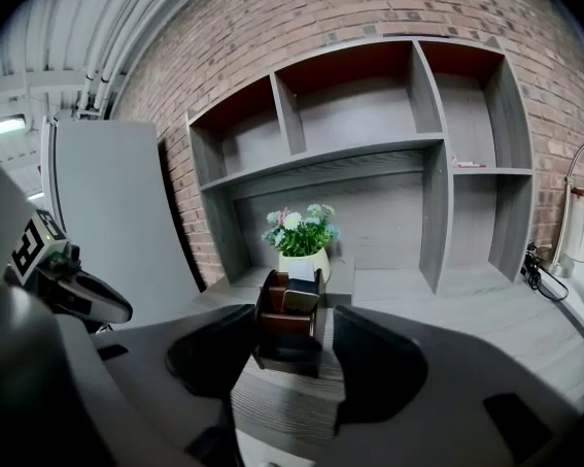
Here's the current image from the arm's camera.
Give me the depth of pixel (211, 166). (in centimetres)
Its depth is about 47.0 cm.
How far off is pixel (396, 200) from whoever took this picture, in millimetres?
Roughly 366 mm from the viewpoint.
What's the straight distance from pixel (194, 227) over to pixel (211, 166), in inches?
Roughly 16.4 in.
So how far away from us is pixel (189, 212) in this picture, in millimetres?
Roughly 725 mm.
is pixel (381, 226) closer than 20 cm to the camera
No
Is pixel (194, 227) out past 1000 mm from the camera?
No
